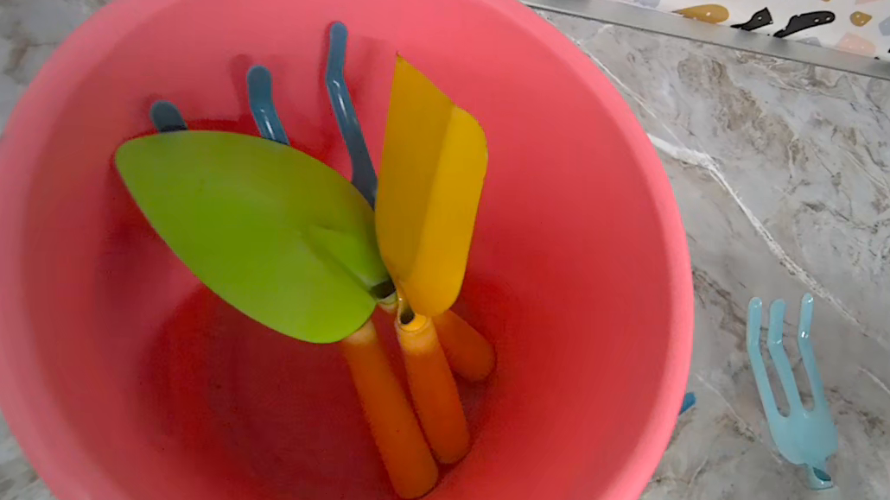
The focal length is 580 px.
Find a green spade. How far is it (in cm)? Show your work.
Position in the image: (253, 235)
Edges: (205, 285), (302, 152)
Apparent size = √((302 - 205)² + (285 - 152)²) = 165 px
Actual size ≈ 6.0 cm
Distance from the camera = focal length × actual size / apparent size = 580 × 6.0 / 165 = 21.1 cm
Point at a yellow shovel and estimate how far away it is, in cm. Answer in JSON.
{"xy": [430, 189], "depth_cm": 20.7}
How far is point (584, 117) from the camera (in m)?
0.227
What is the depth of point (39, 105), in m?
0.154
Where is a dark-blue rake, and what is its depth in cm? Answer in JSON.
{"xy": [345, 107], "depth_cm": 23.8}
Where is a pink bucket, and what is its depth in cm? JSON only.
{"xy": [558, 297], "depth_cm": 28.0}
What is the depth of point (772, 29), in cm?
56.4
